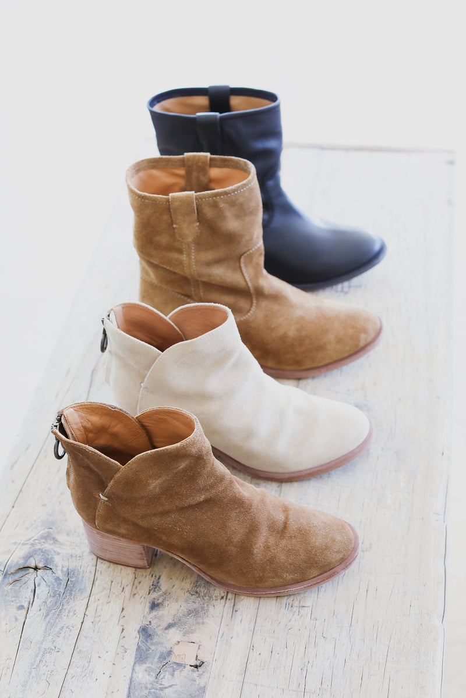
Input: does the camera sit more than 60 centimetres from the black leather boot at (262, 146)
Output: Yes.
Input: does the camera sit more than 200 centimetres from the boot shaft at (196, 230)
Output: No.
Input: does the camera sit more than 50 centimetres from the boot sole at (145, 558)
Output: Yes.
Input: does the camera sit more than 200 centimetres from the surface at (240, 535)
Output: No.
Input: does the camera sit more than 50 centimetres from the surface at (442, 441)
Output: Yes.
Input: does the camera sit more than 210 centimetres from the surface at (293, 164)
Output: No.
